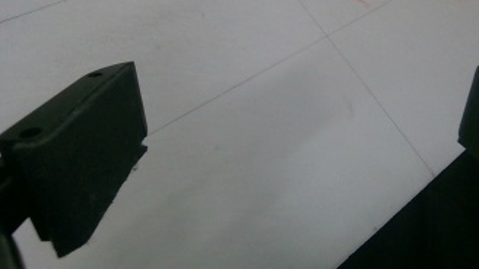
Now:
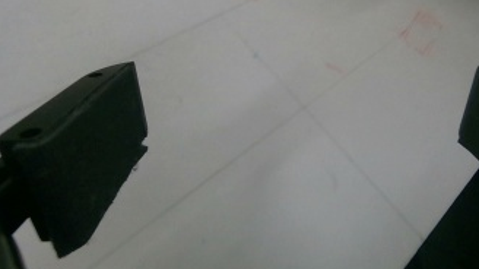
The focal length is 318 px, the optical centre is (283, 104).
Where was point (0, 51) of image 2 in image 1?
out of view
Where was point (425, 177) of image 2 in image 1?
[444, 118]
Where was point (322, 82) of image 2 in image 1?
[347, 14]
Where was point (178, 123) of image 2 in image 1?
[200, 36]
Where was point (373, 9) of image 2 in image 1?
out of view
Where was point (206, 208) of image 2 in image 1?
[221, 118]
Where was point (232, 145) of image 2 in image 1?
[252, 63]
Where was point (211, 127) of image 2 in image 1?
[231, 44]
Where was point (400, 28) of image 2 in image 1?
out of view
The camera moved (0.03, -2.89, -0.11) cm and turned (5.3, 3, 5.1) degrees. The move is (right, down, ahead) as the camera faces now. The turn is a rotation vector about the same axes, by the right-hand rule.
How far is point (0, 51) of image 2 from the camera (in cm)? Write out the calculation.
Same point in image 1: out of view, so can't triangulate
Depth ~ 18.3 cm
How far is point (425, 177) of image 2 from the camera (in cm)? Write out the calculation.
Same point in image 1: (444, 118)
Lens distortion: small
Corrected for the turn = (444, 118) rotated by (-5.3, -3, -5.1) degrees = (426, 133)
Disparity in y = 133 - 177 = -44 px
Pixels from centre = 133 - 104 = 29 px
Depth = (focal length * move down - pixels from centre * move ahead) / disparity = (318 * (-2.89) - 29 * (-0.11)) / (-44) = (-919.02 - (-3.19)) / (-44) = -915.83 / (-44) = 20.8 cm
